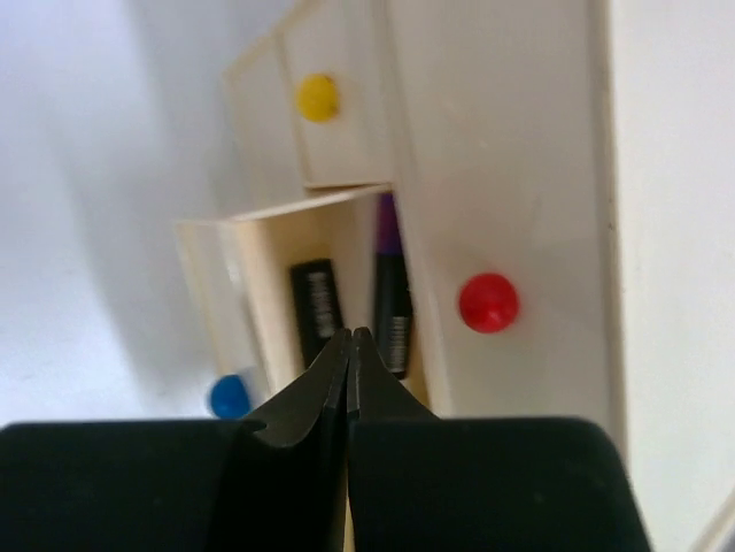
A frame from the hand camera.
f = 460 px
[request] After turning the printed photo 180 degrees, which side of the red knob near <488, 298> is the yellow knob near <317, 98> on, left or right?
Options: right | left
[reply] right
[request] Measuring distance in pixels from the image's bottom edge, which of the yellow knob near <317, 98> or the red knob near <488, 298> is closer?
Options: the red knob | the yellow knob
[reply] the red knob
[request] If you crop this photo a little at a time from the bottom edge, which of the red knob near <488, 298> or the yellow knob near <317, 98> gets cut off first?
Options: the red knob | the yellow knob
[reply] the red knob
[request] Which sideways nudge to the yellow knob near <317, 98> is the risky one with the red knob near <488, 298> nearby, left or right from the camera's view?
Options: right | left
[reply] right
